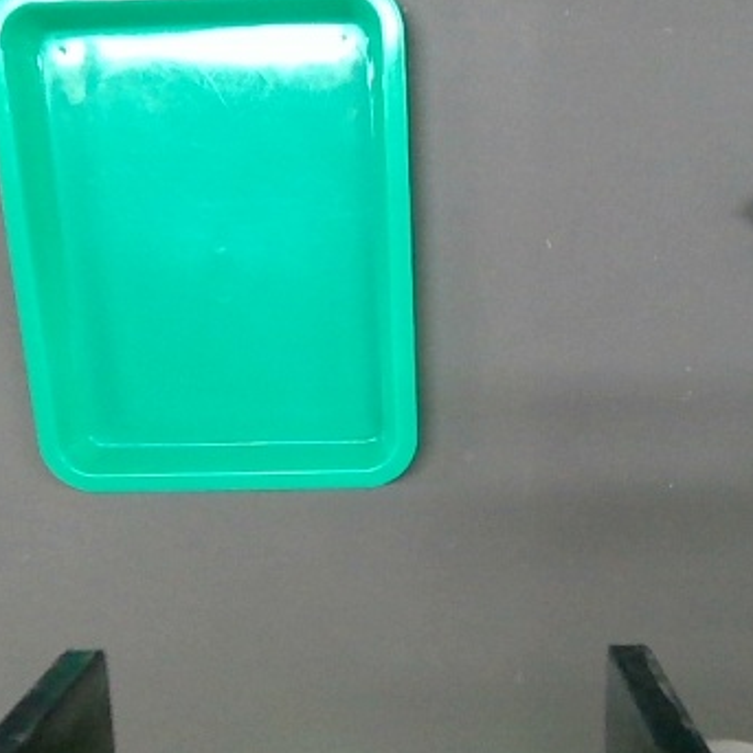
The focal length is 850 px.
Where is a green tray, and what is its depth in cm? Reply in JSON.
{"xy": [200, 132], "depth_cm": 56.1}
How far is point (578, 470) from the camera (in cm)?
61.3
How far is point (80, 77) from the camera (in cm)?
55.5
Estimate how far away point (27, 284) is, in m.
0.563
